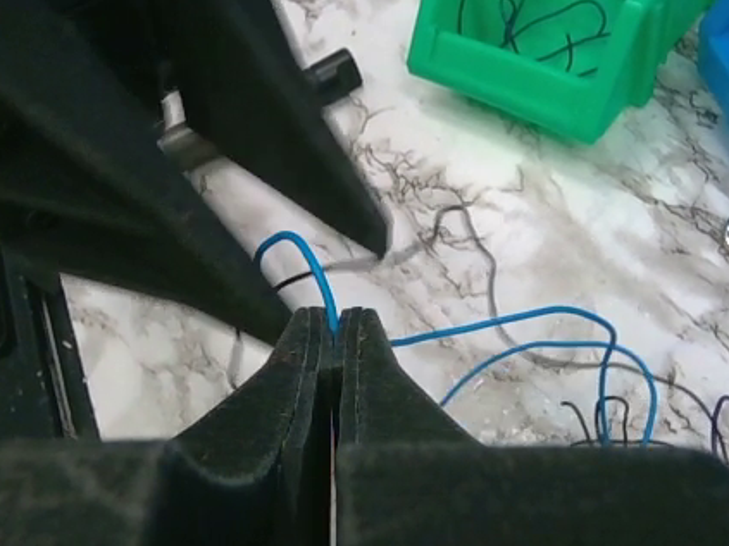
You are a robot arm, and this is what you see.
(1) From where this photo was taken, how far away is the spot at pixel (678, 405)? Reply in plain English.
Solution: As far as I can tell, the spot at pixel (678, 405) is 280 mm from the camera.
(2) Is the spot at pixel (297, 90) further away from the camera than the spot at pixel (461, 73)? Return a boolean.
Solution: false
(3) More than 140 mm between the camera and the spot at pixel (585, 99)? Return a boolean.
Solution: true
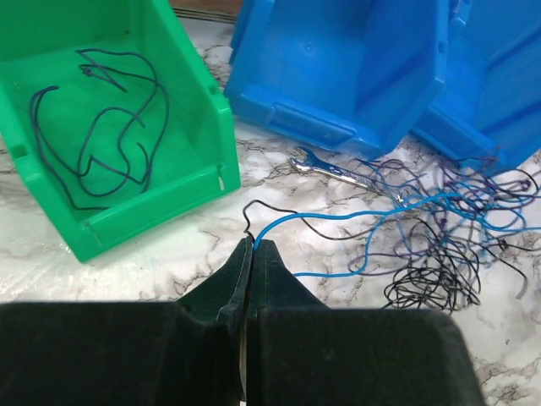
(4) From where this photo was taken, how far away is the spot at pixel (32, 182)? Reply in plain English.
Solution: As far as I can tell, the spot at pixel (32, 182) is 165 mm from the camera.
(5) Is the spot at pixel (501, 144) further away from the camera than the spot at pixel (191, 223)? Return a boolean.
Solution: true
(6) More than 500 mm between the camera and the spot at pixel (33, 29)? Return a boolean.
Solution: false
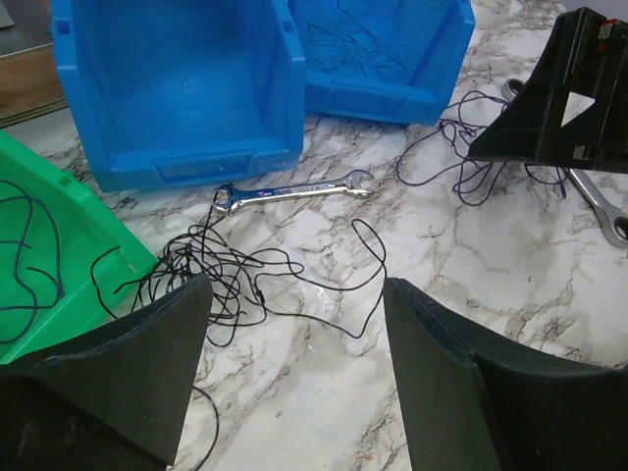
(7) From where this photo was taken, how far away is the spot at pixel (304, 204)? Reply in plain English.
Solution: As far as I can tell, the spot at pixel (304, 204) is 344 mm from the camera.
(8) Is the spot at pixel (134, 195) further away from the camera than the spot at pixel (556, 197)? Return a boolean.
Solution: false
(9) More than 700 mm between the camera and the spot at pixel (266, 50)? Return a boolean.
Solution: false
